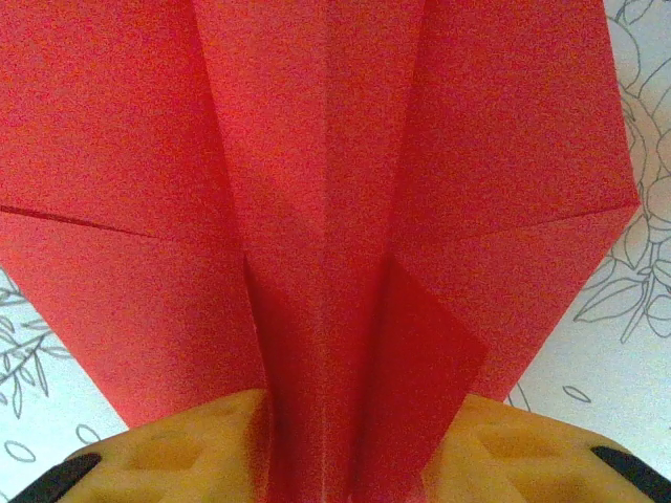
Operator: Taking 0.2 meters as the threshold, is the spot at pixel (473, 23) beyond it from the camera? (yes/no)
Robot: No.
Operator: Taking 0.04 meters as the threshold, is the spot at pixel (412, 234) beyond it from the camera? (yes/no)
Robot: Yes.
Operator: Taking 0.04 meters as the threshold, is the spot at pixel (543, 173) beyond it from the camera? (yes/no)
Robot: Yes.
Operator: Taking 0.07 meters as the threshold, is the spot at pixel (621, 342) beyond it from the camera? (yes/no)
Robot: Yes.
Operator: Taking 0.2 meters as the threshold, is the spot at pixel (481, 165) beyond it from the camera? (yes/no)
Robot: No.
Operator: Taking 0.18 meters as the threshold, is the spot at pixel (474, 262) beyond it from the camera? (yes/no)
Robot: No.
